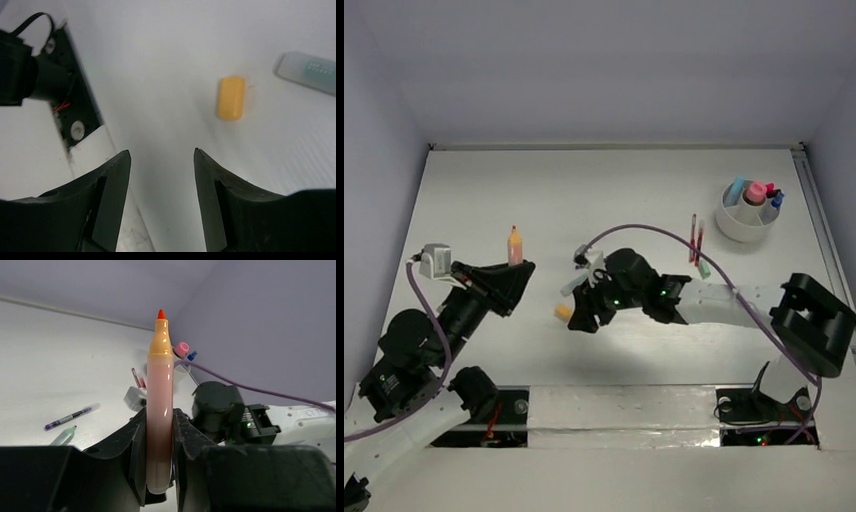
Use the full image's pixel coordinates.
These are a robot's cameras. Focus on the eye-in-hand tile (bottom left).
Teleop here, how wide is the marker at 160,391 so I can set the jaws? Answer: About 1.5 centimetres across.
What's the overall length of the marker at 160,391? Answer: Maybe 10.6 centimetres.
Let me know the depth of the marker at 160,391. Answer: Around 11.3 centimetres.
